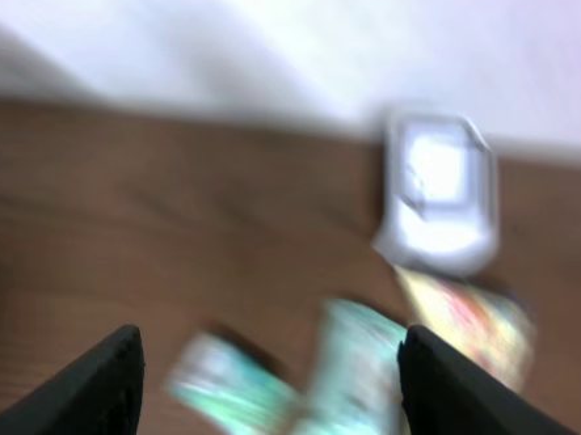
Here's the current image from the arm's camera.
In the end effector frame, what up/down move lines me up with the pale green packet @ <222, 384> in inches?

8.0 in down

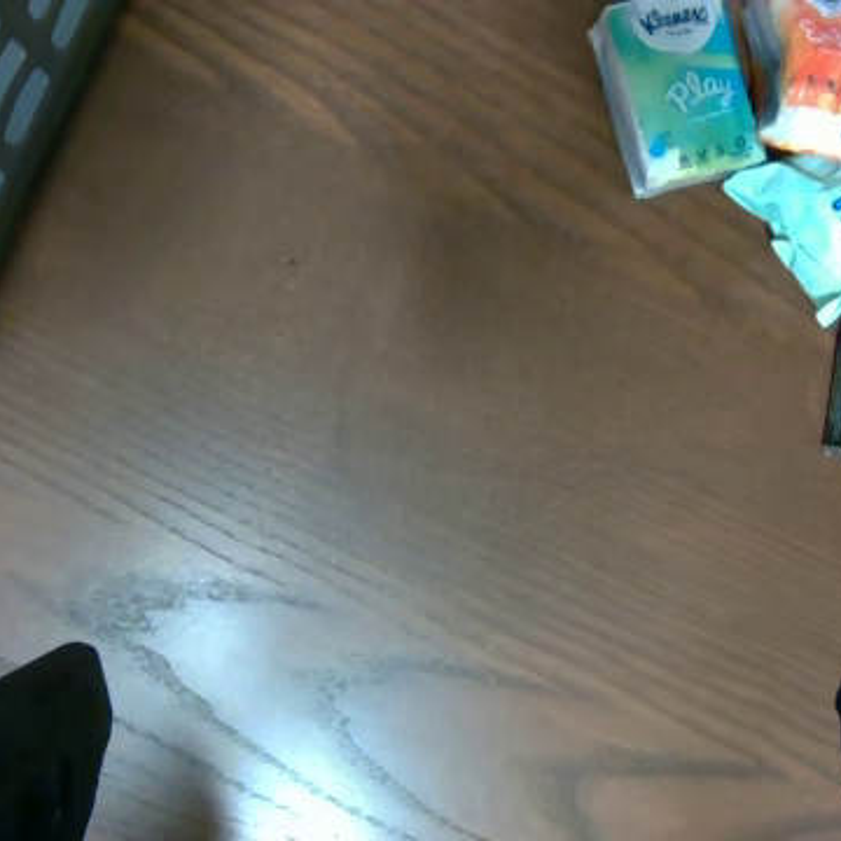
In the end effector frame, what up/down move lines me up with the snack bag @ <818, 50> in inches?

2.9 in up

